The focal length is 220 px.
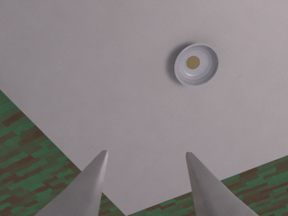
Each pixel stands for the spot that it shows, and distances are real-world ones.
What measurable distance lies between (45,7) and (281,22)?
404mm

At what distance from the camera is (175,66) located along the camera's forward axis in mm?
390

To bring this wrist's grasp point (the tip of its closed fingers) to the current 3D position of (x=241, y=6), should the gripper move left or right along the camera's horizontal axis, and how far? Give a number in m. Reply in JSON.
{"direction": "right", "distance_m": 0.162}

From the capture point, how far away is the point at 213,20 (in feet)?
1.224

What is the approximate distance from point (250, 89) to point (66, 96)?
0.374 m

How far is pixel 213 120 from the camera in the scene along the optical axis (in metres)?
0.478

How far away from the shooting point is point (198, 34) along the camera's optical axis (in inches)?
15.10

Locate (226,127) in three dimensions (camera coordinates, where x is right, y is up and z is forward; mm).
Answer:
(188, -44, 490)

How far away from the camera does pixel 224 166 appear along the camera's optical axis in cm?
55.3

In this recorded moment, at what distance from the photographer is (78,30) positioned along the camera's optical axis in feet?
1.223

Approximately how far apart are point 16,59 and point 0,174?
1.467m

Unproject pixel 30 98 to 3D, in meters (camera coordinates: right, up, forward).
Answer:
(-0.228, 0.020, 0.435)

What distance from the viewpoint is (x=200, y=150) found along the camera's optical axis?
522 millimetres

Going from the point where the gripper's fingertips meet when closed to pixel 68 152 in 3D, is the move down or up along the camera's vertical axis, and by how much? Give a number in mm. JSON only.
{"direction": "down", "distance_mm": 78}

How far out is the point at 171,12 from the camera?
36.4 cm

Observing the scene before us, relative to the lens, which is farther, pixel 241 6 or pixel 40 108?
pixel 40 108

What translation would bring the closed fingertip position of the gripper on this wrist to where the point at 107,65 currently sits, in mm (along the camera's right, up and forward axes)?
(-70, 105, 284)

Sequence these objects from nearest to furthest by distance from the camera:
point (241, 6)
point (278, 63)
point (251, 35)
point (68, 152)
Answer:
1. point (241, 6)
2. point (251, 35)
3. point (278, 63)
4. point (68, 152)

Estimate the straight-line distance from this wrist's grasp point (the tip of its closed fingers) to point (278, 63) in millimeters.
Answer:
407

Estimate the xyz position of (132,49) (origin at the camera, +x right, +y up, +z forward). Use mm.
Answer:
(-21, 106, 393)

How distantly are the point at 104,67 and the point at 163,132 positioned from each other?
7.67 inches

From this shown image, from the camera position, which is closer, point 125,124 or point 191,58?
point 191,58

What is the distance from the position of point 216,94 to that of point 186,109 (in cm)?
6.8

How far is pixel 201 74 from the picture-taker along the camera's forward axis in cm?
41.7

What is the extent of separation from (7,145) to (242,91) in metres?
1.459

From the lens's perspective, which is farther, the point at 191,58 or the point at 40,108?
the point at 40,108

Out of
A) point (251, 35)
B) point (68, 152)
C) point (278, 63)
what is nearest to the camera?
point (251, 35)
